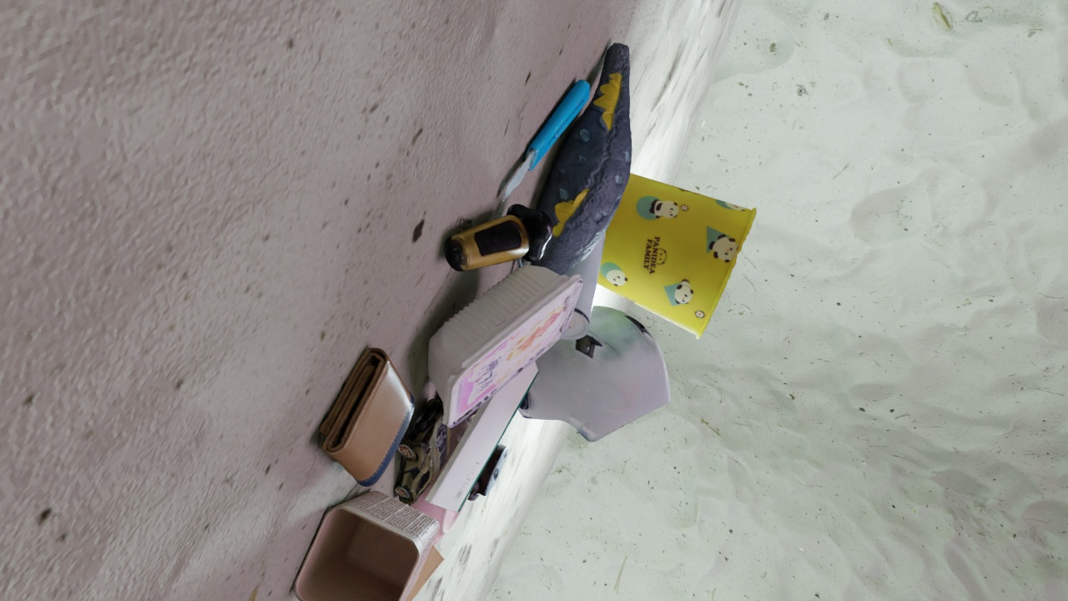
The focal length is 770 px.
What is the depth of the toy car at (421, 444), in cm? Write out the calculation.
Edges: (443, 408), (393, 494)
Real size parallel to the image plane ≈ 10.8 cm
Size in pixels = √((443 − 393)² + (494 − 408)²) = 99 px
Depth = focal length × real size ÷ size in pixels = 770 × 10.8 ÷ 99 = 84.0 cm
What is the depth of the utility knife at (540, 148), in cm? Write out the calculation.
Edges: (588, 82), (501, 199)
Real size parallel to the image plane ≈ 15.3 cm
Size in pixels = √((588 − 501)² + (199 − 82)²) = 146 px
Depth = focal length × real size ÷ size in pixels = 770 × 15.3 ÷ 146 = 80.7 cm
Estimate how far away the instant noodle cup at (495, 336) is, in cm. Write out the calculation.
Edges: (437, 393), (578, 276)
Real size parallel to the image plane ≈ 18.2 cm
Size in pixels = √((578 − 437)² + (393 − 276)²) = 183 px
Depth = focal length × real size ÷ size in pixels = 770 × 18.2 ÷ 183 = 76.6 cm
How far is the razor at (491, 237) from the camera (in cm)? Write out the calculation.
Edges: (443, 243), (552, 230)
Real size parallel to the image plane ≈ 10.2 cm
Size in pixels = √((552 − 443)² + (243 − 230)²) = 110 px
Depth = focal length × real size ÷ size in pixels = 770 × 10.2 ÷ 110 = 71.4 cm
